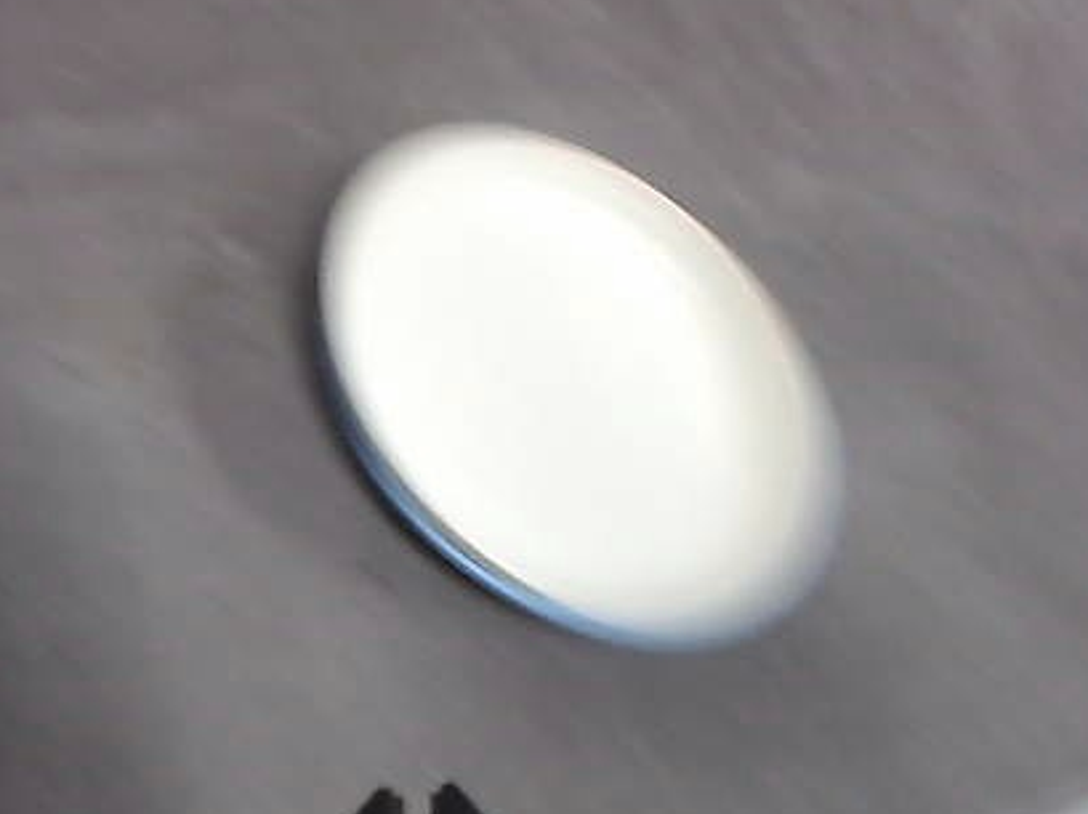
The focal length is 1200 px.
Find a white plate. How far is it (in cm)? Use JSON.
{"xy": [586, 400], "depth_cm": 47.8}
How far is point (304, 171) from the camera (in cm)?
48.9
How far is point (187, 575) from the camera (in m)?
0.394
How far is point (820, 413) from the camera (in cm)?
51.9
